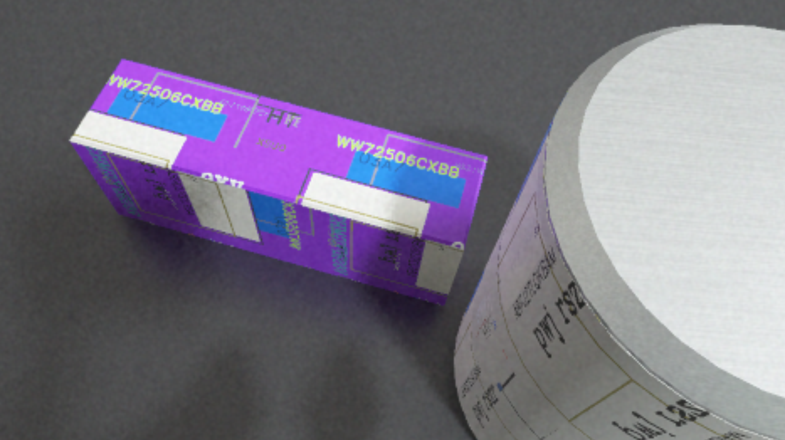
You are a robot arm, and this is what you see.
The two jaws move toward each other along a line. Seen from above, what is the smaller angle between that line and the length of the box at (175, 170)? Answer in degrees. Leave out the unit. 15
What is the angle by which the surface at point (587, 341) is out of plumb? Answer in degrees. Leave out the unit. 0
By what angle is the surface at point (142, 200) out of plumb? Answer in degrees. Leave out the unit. 0
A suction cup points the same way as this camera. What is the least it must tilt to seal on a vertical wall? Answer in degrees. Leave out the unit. 62
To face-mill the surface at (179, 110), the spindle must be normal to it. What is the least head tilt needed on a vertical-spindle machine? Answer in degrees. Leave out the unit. 0
